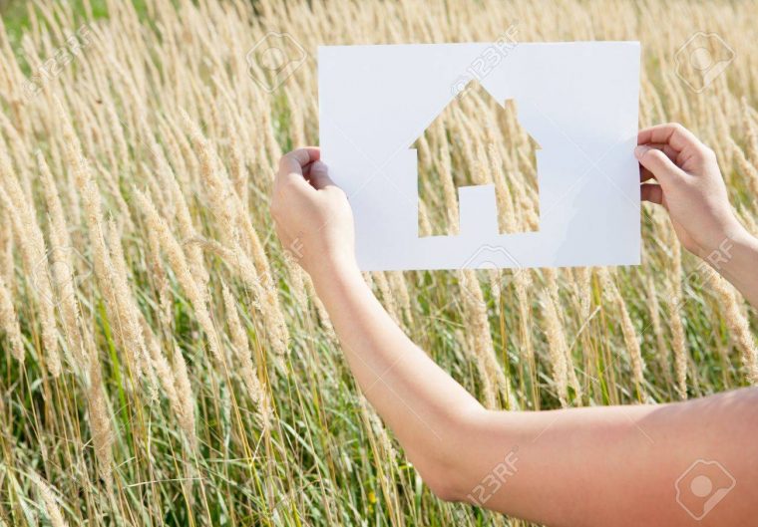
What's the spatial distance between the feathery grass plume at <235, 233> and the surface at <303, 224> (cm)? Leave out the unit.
17.7
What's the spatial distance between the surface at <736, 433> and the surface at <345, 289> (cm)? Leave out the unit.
27.6
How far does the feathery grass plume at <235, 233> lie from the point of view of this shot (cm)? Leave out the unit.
112.1
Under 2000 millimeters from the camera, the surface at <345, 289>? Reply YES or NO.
YES
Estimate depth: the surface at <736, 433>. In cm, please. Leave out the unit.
79.8
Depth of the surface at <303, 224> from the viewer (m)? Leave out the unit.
0.958
